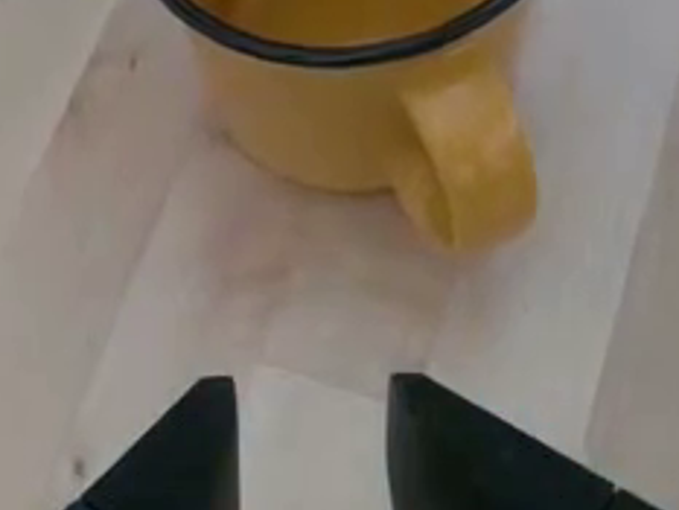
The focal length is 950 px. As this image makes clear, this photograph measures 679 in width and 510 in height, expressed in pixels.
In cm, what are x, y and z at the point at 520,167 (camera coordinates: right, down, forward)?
(4.2, -2.1, 23.2)

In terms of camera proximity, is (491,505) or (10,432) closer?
(491,505)

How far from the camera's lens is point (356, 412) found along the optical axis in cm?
28.1

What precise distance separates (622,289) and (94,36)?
196 mm

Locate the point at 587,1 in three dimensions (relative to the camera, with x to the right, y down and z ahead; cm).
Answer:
(8.1, -8.4, 32.4)

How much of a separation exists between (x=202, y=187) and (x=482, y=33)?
0.404ft

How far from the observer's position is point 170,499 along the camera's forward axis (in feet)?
0.24

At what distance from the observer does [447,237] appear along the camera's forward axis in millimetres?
255

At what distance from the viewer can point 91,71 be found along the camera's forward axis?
0.33 m

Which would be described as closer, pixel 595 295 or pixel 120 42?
pixel 595 295

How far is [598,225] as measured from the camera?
29.7cm

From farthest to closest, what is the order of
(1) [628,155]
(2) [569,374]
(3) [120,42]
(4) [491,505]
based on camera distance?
(3) [120,42]
(1) [628,155]
(2) [569,374]
(4) [491,505]

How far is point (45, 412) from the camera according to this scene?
285 millimetres

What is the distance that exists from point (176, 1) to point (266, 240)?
0.10 metres

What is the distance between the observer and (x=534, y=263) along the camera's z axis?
294 millimetres

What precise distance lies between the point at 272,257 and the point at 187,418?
0.678 ft

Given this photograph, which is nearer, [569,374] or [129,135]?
[569,374]

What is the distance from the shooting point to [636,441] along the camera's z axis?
0.28 m

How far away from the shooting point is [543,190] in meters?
0.30

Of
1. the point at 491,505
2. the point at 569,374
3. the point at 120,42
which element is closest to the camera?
the point at 491,505

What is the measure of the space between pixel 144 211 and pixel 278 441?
0.09m

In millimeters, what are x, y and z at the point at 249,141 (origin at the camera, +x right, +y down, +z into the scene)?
(-29, -35, 290)

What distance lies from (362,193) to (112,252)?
0.08 metres
